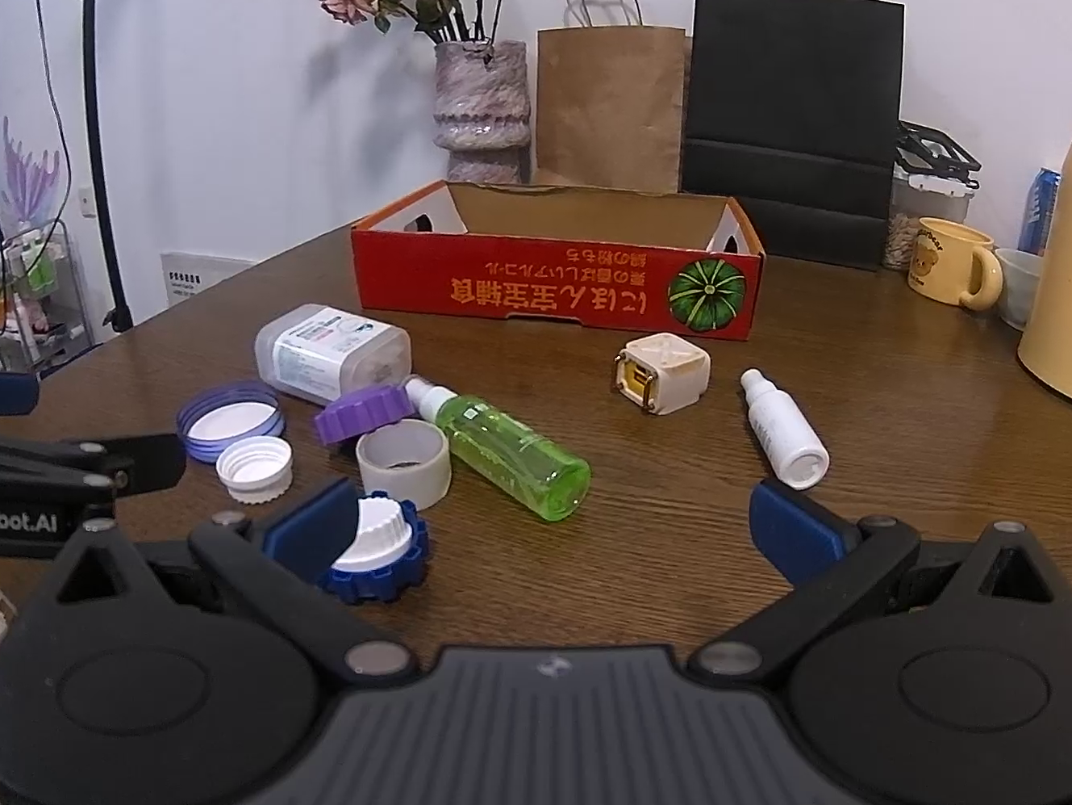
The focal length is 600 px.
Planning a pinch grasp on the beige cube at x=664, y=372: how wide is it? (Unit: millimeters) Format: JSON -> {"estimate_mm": 59}
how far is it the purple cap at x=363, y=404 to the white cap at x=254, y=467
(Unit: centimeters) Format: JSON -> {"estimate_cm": 6.8}
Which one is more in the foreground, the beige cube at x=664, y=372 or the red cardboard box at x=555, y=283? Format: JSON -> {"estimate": "beige cube"}
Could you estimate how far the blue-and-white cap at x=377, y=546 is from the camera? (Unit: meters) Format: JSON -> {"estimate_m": 0.220}
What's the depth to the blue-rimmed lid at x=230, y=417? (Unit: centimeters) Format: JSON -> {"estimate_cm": 33.1}
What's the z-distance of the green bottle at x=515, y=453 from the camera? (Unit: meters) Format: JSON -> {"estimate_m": 0.274}
